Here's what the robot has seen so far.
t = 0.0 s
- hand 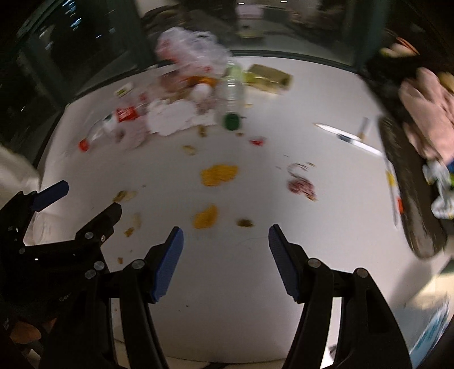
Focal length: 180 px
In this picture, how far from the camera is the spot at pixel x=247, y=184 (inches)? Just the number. 11.2
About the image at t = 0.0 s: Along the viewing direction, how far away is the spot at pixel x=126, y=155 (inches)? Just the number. 13.1
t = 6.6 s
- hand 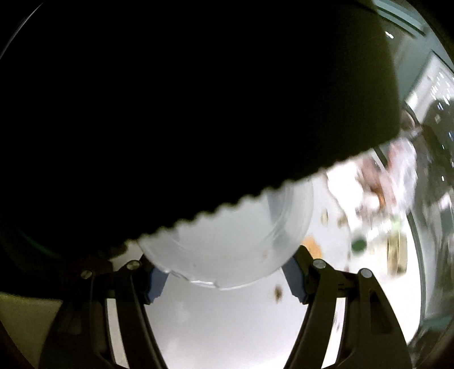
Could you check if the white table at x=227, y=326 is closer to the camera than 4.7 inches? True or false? False.
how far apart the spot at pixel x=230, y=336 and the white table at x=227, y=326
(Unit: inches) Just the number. 0.7
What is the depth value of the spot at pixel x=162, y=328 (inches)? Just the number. 7.4
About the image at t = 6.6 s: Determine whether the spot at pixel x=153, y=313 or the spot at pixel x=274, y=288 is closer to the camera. spot at pixel x=153, y=313
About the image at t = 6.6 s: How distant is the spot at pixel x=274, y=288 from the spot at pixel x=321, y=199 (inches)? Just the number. 8.7
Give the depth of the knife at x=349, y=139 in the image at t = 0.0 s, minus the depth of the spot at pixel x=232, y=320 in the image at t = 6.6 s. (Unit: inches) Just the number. 3.6
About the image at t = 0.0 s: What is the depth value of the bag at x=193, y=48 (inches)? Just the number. 11.2
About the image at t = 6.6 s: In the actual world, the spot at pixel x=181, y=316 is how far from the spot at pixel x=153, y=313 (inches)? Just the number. 1.8
